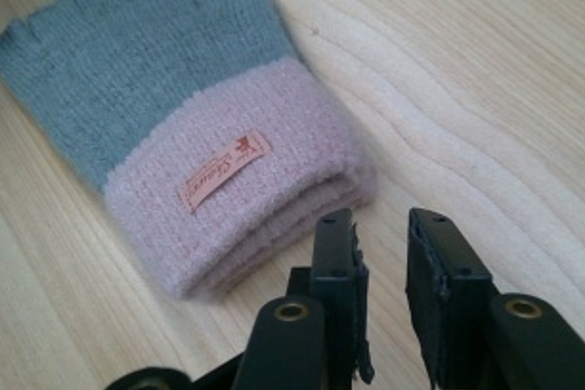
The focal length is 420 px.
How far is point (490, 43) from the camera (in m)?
0.17
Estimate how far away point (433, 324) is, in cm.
8.0
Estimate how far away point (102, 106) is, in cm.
17.1
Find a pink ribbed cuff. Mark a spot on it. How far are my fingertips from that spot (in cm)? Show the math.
Where the fingertips would meet: pixel (378, 238), depth ≈ 11.2 cm
Pink ribbed cuff: pixel (201, 247), depth ≈ 12.9 cm
Ahead = object depth - fingertip depth = 12.9 - 11.2 = 1.7 cm
Right of the fingertips ≈ -5.3 cm
Down from the fingertips ≈ 0.4 cm
Straight-line distance = √(ahead² + right² + down²) = √(1.7² + (-5.3)² + 0.4²) = 5.6 cm
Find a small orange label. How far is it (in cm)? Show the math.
Position in the image: (249, 148)
Opposite edges: (183, 200), (262, 136)
Span in the image = √((262 - 183)² + (200 - 136)²) = 102 px
Real span ≈ 3.3 cm
Depth = focal length × real span / span in the image = 420 × 3.3 / 102 = 13.6 cm
